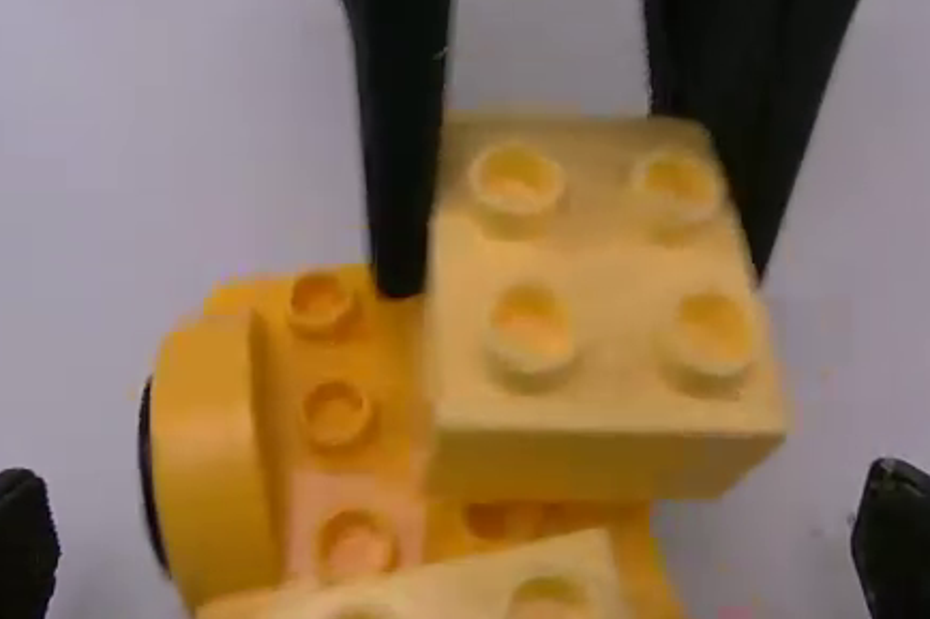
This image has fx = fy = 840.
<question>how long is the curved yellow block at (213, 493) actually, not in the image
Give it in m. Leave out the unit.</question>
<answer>0.028</answer>
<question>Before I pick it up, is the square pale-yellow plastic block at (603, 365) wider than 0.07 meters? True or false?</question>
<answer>False</answer>
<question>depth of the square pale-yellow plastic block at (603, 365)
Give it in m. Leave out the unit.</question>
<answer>0.075</answer>
